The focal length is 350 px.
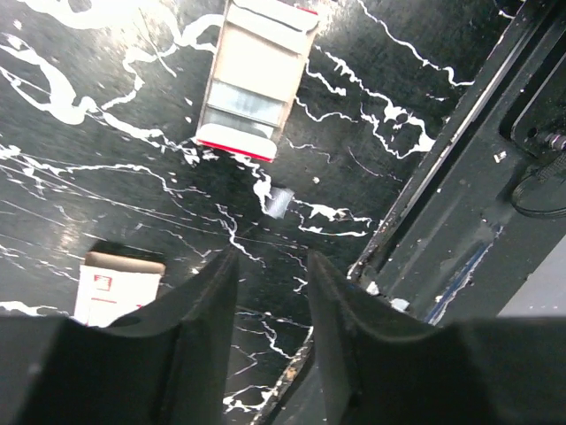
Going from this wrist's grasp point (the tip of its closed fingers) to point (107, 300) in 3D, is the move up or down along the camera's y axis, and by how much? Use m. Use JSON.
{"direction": "down", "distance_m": 0.027}

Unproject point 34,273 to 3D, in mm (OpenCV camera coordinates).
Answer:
(-129, 31, 182)

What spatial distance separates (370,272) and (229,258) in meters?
0.13

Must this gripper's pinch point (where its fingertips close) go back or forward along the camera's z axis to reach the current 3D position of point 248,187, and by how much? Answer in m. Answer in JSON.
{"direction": "forward", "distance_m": 0.037}

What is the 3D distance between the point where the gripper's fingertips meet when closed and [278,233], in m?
0.05

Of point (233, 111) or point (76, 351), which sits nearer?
point (76, 351)

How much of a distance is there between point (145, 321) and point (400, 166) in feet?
0.56

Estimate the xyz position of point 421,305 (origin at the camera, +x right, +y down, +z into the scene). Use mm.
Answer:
(107, 67, 254)

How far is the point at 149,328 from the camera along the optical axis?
0.217 feet

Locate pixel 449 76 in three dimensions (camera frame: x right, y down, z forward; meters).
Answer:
(0.092, -0.074, 0.183)

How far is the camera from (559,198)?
0.23 meters

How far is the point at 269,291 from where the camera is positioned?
218 millimetres

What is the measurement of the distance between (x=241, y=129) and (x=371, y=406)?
0.435ft

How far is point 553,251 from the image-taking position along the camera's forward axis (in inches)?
10.04

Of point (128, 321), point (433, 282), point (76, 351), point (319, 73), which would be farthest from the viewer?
point (433, 282)

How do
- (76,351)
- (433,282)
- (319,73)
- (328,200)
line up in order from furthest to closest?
1. (433,282)
2. (328,200)
3. (319,73)
4. (76,351)

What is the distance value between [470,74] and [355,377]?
7.30 inches

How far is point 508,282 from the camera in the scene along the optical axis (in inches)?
10.20

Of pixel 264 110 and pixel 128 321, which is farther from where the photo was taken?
pixel 264 110

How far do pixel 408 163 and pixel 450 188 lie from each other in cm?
4.0

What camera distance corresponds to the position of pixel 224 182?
0.600 feet

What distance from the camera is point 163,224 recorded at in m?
0.19

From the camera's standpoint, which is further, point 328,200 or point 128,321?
point 328,200

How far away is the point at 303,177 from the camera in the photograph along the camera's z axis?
190 millimetres

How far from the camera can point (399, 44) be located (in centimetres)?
17.1

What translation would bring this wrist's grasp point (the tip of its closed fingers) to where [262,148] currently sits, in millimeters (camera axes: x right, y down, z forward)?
(-5, -50, 18)

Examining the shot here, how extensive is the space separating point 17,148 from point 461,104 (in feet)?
0.74
